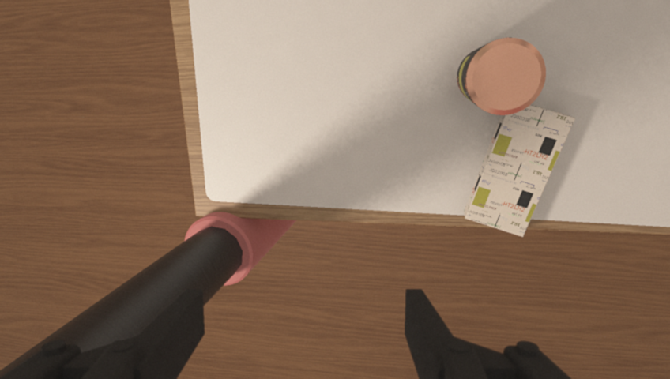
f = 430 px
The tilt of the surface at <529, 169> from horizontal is 0°.
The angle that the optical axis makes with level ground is 71°.
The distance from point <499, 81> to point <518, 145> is 131 mm.
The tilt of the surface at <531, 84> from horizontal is 0°.
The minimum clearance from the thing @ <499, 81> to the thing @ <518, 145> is 5 mm.
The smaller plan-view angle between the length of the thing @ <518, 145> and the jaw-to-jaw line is 75°.
